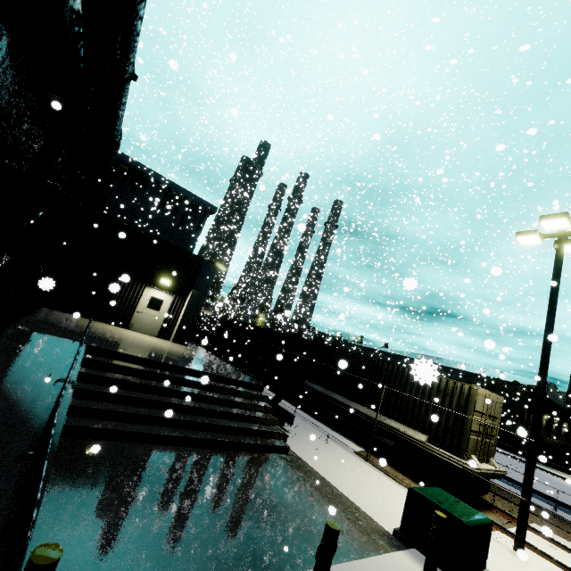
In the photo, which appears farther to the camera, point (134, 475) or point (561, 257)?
point (561, 257)

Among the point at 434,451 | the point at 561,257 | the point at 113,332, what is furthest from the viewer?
the point at 113,332

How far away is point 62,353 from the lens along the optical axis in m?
7.36

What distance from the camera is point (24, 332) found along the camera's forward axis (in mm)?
7484

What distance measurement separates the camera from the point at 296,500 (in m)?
6.74

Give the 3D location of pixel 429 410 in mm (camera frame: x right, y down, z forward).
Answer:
(5855, 5094, 11602)

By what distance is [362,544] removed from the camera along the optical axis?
19.3 feet

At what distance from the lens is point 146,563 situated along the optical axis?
3.82m

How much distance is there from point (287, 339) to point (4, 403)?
16.7 metres

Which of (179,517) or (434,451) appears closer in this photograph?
(179,517)

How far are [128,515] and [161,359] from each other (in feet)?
18.5

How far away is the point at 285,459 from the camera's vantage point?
29.4 feet

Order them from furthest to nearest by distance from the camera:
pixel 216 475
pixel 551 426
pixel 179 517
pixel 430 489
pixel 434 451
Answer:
1. pixel 551 426
2. pixel 434 451
3. pixel 430 489
4. pixel 216 475
5. pixel 179 517

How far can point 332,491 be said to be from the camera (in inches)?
310

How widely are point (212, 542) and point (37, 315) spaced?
10.1m

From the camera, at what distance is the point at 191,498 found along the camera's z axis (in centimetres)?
549

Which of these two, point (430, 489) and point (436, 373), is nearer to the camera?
point (436, 373)

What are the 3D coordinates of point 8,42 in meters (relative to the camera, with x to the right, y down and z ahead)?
(-5.31, -4.66, 5.48)

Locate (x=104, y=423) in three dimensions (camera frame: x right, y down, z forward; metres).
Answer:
(-4.28, 3.27, 6.77)

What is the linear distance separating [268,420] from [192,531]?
5606 millimetres

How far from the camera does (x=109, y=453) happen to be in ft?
19.8

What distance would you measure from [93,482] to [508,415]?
43.9 m

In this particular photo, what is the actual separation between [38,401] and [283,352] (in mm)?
17261
